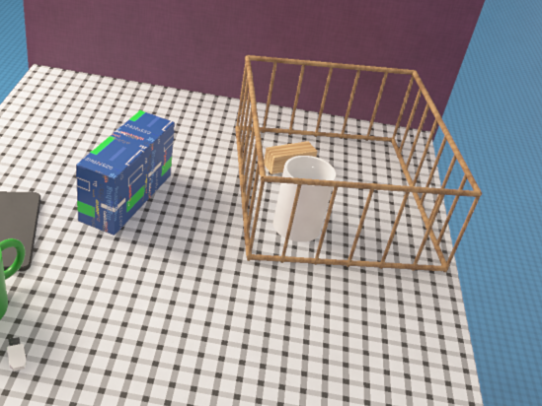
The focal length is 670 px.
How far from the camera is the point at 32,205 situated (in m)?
0.921

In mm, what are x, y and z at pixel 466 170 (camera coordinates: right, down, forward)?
(259, -42, 913)

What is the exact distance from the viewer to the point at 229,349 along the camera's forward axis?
0.788 metres

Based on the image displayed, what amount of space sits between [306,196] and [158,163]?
0.226 m

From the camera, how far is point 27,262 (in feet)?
2.737

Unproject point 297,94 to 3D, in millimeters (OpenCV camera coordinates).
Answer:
(44, -183, 1138)

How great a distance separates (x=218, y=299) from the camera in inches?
33.44

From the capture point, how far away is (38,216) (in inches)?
35.81

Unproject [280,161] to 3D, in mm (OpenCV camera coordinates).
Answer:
(15, -67, 1075)

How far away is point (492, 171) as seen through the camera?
94.66 inches

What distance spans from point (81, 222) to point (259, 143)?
27.1 centimetres

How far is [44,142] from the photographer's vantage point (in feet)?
3.472

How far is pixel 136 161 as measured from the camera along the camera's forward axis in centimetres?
89.7

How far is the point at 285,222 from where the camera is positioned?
95.0cm
